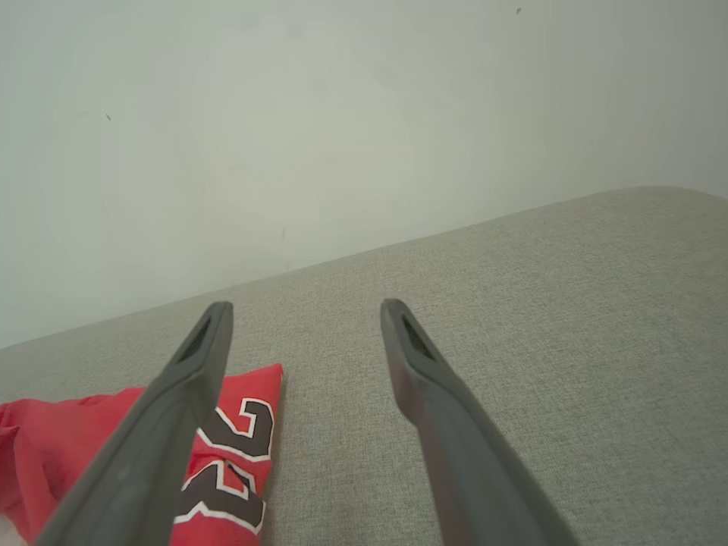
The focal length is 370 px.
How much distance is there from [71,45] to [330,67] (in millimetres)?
357

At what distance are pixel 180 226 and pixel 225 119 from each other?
0.184 meters

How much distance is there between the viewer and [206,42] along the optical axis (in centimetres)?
48.5

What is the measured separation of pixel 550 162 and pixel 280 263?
16.86 inches

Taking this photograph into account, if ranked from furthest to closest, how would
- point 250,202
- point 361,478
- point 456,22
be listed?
point 250,202 > point 456,22 > point 361,478

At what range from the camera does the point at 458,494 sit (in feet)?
0.207

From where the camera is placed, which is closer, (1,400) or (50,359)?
(1,400)

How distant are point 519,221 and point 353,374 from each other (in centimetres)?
27.6

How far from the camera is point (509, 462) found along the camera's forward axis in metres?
0.065

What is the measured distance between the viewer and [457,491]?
2.50 inches

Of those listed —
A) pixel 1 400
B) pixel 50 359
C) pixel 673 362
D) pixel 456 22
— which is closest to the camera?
pixel 673 362

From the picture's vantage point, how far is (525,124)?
1.790 feet

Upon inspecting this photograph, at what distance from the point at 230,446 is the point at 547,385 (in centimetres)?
17.7

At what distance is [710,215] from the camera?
0.348 meters

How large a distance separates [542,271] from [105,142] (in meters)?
0.602

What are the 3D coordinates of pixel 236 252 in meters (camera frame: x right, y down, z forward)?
(-0.214, -0.036, 0.605)

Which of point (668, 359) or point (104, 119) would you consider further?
point (104, 119)

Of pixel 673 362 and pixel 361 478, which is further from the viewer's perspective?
pixel 673 362

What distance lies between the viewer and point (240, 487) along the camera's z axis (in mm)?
165

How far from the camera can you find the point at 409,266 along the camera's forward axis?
1.231ft

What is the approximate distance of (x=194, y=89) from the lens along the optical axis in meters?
0.505

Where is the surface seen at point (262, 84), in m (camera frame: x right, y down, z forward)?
(-0.138, -0.256, 0.508)

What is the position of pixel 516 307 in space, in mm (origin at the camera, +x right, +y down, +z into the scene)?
(109, 25, 280)
